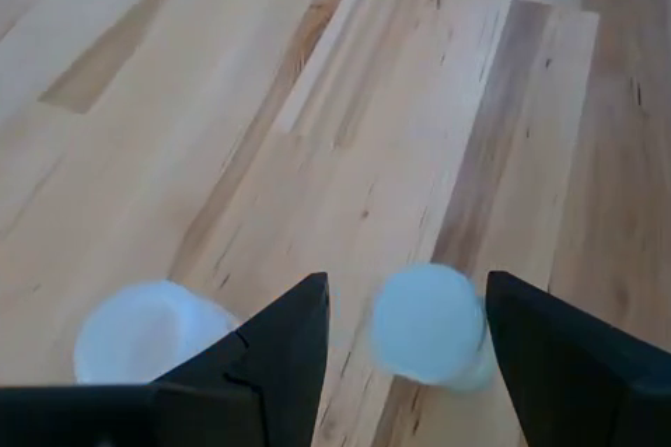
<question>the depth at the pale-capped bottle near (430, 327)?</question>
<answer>about 10.6 centimetres</answer>
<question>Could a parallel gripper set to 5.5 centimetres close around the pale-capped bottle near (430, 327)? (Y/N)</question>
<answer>Y</answer>
